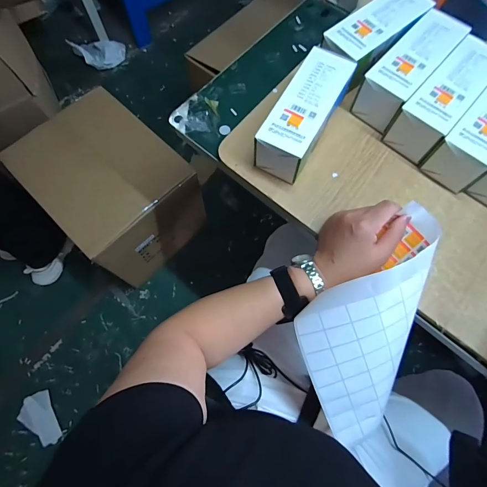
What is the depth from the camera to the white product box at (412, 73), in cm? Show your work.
Edge pixels: (452, 17), (362, 121)
Physical size across the line of sight ≈ 21.2 cm
Size in the image = √((452 − 362)² + (121 − 17)²) = 138 px
Focal length ≈ 310 px
Distance from the camera = focal length × physical size / size in the image = 310 × 21.2 / 138 = 47.6 cm
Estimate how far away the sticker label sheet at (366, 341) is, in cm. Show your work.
Edge pixels: (415, 201), (338, 441)
Physical size across the line of sight ≈ 30.8 cm
Size in the image = √((415 − 338)² + (441 − 201)²) = 252 px
Distance from the camera = focal length × physical size / size in the image = 310 × 30.8 / 252 = 37.9 cm
